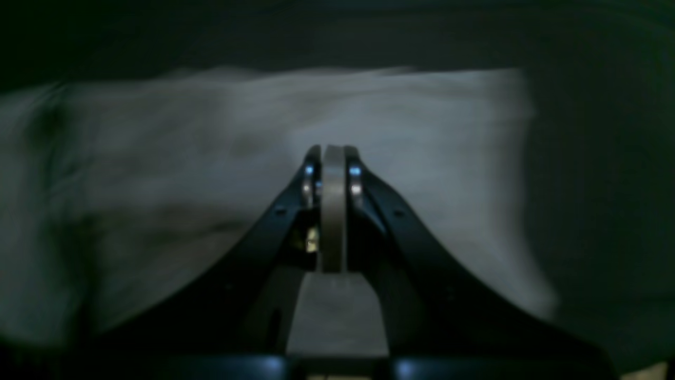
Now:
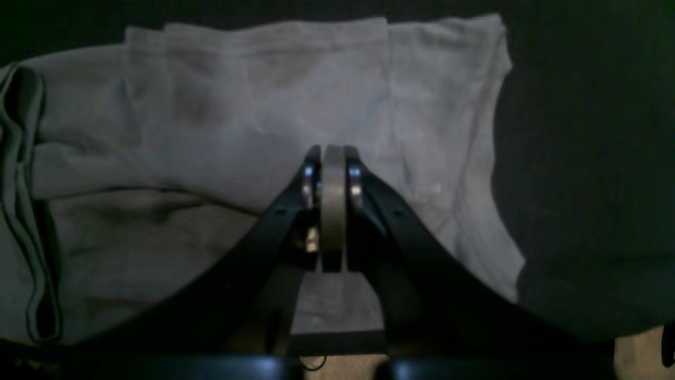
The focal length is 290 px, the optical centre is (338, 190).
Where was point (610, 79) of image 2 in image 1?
[621, 122]
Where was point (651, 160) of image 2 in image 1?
[660, 201]
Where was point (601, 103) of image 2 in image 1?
[612, 145]
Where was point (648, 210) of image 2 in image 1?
[658, 249]
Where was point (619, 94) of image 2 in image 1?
[630, 137]
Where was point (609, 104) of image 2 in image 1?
[619, 146]
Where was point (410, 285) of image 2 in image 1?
on the gripper
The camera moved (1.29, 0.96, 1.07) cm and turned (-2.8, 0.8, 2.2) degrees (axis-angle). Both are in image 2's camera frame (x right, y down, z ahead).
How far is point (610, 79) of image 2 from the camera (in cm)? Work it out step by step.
In image 1: (621, 122)
Lens distortion: small
Without the rotation = (621, 122) rotated by (2.8, -0.8, -2.2) degrees = (614, 97)
Shift in y = 97 - 79 = 18 px
Pixels from centre = 97 - 190 = -93 px
Depth = (focal length · move down - pixels from centre · move ahead) / shift = (290 · 0.96 - (-93) · 1.07) / 18 = (278.4 - (-99.51)) / 18 = 377.91 / 18 = 21.0 cm
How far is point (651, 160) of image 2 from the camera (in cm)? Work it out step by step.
In image 1: (660, 201)
Lens distortion: too large to triangulate
Depth ≈ 20.1 cm
